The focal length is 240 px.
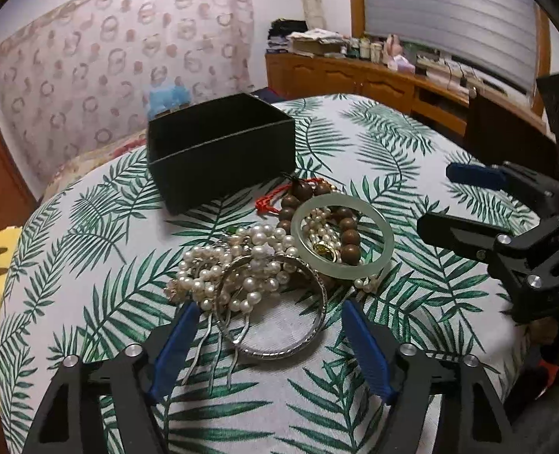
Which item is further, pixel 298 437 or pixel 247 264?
pixel 247 264

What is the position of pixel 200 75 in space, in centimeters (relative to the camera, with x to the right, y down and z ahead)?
(-66.8, -132.9, 168.3)

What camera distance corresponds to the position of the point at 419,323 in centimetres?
12.2

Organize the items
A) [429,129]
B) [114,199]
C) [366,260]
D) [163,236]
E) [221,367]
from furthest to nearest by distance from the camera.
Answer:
1. [429,129]
2. [114,199]
3. [163,236]
4. [366,260]
5. [221,367]

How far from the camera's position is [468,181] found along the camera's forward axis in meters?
0.153

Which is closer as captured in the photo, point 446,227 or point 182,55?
point 446,227

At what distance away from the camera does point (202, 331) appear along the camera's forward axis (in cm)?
12.7

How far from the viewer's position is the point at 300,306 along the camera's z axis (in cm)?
13.7

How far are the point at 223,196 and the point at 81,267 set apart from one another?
15.4 centimetres

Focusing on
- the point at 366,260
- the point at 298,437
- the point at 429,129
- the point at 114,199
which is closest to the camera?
the point at 298,437

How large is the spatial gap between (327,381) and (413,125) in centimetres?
39.1

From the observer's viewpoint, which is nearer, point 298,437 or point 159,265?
point 298,437

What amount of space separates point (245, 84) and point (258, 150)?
2.172 metres

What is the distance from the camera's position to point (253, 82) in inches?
78.19

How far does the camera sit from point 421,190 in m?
0.211

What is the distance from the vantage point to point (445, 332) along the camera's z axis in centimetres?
11.5

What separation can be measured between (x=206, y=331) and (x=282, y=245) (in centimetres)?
7.0

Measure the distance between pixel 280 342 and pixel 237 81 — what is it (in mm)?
2274

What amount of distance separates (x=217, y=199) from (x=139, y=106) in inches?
79.48

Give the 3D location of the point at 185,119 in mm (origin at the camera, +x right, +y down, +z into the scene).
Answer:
(-111, -132, 251)

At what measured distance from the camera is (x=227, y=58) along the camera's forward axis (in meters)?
1.681

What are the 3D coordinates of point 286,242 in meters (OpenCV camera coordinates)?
(0.004, 0.009, 0.143)

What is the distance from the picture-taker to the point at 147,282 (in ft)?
0.498
